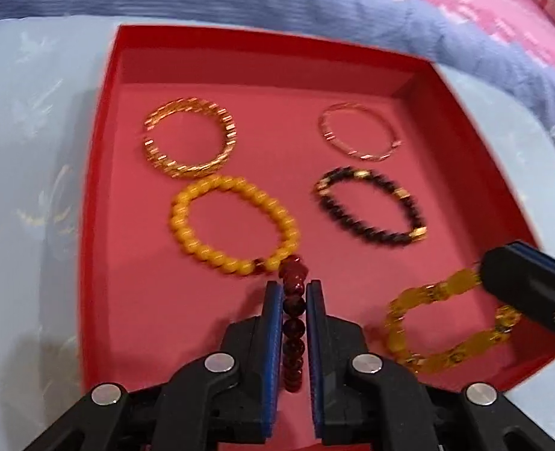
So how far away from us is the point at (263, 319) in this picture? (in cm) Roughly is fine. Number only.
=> 10
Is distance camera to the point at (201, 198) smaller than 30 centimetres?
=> yes
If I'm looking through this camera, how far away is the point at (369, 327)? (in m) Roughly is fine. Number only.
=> 0.19
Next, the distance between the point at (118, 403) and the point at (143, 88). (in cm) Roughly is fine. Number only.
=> 22
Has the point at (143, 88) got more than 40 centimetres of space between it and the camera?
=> no
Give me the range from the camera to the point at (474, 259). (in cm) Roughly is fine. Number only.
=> 23
